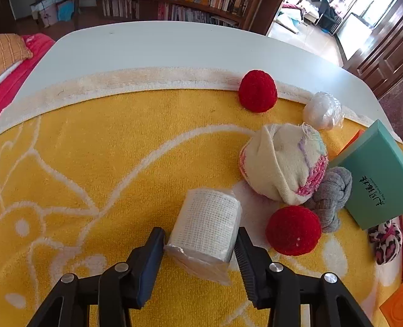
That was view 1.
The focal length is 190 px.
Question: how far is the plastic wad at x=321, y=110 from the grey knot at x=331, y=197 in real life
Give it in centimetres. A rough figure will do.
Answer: 10

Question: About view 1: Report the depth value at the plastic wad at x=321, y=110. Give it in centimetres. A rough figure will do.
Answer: 16

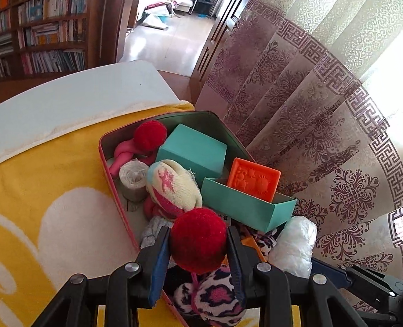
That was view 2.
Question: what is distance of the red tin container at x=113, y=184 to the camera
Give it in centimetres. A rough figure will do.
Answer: 18

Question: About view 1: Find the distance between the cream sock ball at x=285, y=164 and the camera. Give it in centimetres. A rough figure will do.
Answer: 12

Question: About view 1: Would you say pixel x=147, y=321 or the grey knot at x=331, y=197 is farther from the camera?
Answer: grey knot at x=331, y=197

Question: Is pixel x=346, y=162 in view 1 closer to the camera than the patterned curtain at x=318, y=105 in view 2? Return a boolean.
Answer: True

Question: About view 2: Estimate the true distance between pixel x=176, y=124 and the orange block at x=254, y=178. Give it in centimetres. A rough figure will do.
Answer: 15

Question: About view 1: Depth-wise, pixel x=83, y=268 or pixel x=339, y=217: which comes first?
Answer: pixel x=83, y=268

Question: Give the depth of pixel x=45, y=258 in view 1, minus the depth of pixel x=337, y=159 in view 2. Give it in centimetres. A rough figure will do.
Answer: -20

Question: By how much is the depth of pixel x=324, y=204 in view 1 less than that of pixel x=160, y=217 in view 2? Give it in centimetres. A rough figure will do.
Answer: 6

